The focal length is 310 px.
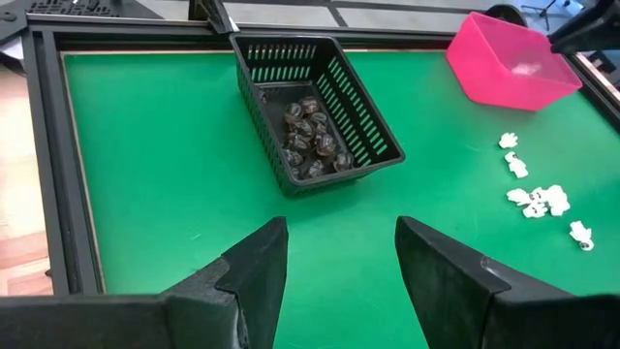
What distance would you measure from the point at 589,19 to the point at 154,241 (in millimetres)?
520

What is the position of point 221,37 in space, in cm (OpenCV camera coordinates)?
(-9.3, -14.1, 31.9)

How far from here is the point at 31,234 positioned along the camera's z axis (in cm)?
19.9

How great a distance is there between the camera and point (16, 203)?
0.671 feet

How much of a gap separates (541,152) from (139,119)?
50.4 centimetres

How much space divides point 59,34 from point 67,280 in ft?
0.68

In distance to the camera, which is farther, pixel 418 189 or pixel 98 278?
pixel 418 189

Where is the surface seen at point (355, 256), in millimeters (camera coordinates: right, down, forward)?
(35, 67, 262)

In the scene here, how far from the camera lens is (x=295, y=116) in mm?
293

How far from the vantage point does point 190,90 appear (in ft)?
0.96

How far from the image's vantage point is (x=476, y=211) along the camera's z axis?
0.34 m

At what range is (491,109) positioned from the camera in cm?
45.6

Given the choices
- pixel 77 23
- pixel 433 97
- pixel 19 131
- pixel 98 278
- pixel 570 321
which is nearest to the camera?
pixel 570 321

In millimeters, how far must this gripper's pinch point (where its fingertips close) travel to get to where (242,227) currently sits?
149

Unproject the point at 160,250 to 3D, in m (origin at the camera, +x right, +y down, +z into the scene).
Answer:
(-0.105, 0.051, 0.215)

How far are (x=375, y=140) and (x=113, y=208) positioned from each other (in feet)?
0.69

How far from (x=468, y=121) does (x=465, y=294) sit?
0.41 metres

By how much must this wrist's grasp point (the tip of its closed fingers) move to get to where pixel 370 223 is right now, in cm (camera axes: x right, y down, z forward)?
(4.2, 2.4, 17.5)

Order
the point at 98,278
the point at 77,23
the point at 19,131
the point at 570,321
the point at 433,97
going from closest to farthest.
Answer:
1. the point at 570,321
2. the point at 98,278
3. the point at 19,131
4. the point at 77,23
5. the point at 433,97

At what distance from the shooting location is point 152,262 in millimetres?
210

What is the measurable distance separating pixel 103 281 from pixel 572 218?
1.624 ft

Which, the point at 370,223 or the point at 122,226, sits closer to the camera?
the point at 122,226

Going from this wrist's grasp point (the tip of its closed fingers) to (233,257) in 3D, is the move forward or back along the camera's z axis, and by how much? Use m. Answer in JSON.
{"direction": "back", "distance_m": 0.035}

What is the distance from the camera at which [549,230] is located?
364mm

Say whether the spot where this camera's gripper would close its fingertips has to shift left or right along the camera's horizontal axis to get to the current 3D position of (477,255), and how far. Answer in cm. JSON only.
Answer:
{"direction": "right", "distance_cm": 2.9}

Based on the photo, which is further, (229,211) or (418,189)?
(418,189)

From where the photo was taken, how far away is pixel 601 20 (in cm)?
35.9
